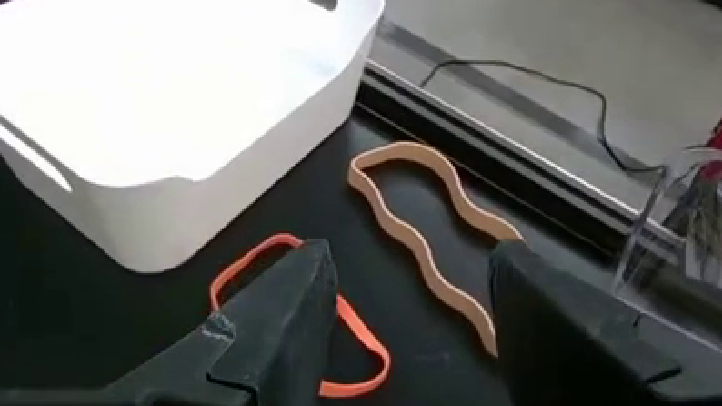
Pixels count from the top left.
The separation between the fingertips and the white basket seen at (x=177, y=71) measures thirty centimetres.
